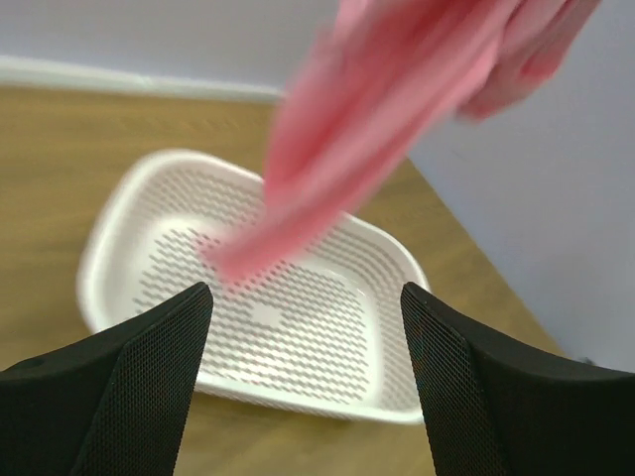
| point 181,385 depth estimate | 4.6 inches |
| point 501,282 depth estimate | 30.9 inches |
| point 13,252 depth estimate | 13.6 inches |
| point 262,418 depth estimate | 14.8 inches |
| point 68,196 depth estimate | 15.9 inches |
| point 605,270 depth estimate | 27.2 inches |
